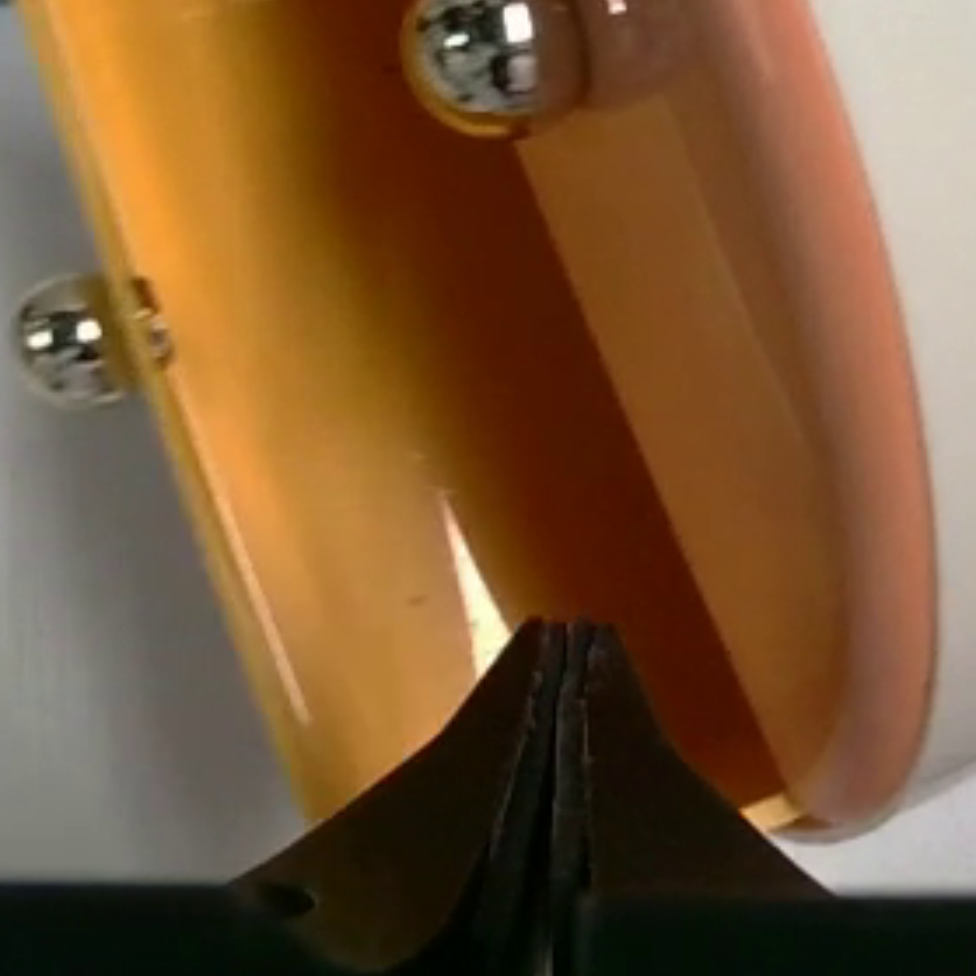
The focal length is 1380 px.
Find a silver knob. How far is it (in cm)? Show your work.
Position in the image: (491, 36)
Opposite edges: (404, 41), (582, 41)
Size in the image = 582 − 404 = 178 px
Actual size ≈ 2.2 cm
Depth = focal length × actual size / size in the image = 1380 × 2.2 / 178 = 17.1 cm
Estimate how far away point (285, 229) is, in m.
0.263
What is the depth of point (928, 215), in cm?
13.1
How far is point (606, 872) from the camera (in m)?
0.081
